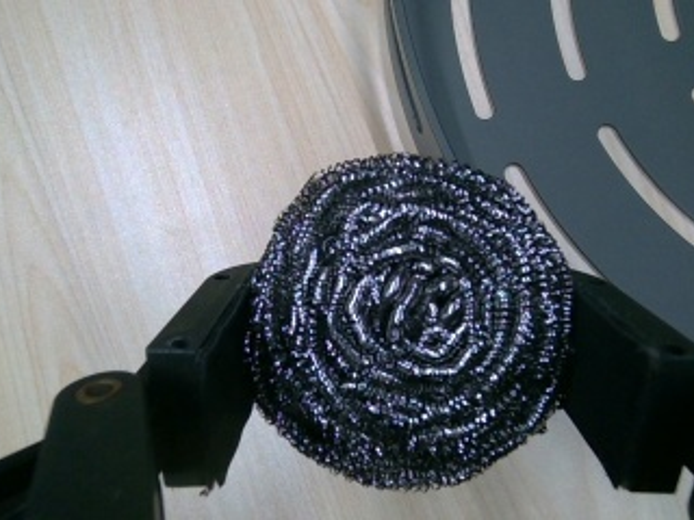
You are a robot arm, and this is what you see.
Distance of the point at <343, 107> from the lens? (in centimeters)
19.3 cm

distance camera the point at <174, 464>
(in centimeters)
7.1 cm

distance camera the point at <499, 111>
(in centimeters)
18.8 cm

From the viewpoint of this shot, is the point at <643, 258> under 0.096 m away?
No

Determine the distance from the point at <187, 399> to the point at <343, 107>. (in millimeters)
151 mm

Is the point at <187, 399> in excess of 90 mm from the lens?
No

